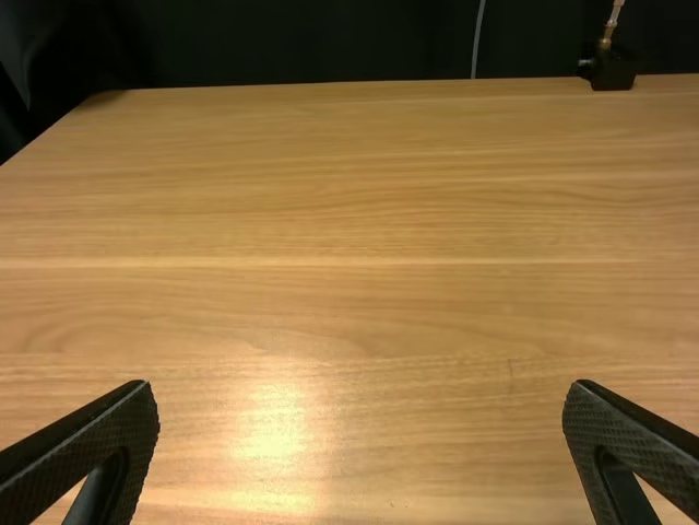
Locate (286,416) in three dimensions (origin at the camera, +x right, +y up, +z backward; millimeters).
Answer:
(-35, -83, -227)

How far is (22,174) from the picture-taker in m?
0.437

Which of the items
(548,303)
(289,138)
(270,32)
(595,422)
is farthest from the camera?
(270,32)

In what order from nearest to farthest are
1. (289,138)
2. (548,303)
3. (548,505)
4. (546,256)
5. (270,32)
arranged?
(548,505), (548,303), (546,256), (289,138), (270,32)

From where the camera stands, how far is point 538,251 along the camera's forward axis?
312 mm

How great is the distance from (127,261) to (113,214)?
7.5cm

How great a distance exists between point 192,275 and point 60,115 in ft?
1.366

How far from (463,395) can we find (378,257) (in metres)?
0.121

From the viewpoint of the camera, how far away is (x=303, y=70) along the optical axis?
0.601m

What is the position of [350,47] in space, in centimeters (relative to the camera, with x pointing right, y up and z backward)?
(-0.4, 28.8, -57.5)

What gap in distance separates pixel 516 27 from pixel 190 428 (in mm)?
577

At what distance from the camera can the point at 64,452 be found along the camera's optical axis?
0.062 meters

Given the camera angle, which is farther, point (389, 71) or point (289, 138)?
point (389, 71)

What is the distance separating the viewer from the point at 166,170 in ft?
1.404

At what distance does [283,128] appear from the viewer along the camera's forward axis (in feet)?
1.579

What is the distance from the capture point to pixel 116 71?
619mm

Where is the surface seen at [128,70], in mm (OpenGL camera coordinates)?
(-333, 281, -626)

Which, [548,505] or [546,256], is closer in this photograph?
[548,505]

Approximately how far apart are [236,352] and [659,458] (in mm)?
231

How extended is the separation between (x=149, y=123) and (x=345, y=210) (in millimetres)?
309

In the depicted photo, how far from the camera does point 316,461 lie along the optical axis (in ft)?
0.686

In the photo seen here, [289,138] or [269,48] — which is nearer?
[289,138]

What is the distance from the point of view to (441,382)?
9.35 inches
